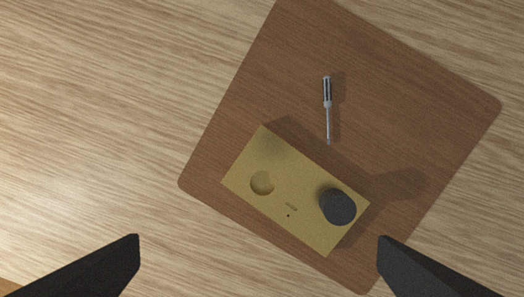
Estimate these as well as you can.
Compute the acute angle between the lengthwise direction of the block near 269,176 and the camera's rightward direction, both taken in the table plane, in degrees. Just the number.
35
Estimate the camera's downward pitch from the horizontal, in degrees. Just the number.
83
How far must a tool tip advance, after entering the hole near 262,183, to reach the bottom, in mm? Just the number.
15
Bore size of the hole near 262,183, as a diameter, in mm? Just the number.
41
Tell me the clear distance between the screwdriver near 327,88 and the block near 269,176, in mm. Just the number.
34
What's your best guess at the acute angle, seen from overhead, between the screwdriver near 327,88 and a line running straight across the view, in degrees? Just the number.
86
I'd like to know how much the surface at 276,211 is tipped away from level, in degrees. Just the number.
0
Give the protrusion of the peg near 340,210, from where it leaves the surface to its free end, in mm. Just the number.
31
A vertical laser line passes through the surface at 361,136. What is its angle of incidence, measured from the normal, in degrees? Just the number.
0
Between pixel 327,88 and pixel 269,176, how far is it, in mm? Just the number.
162
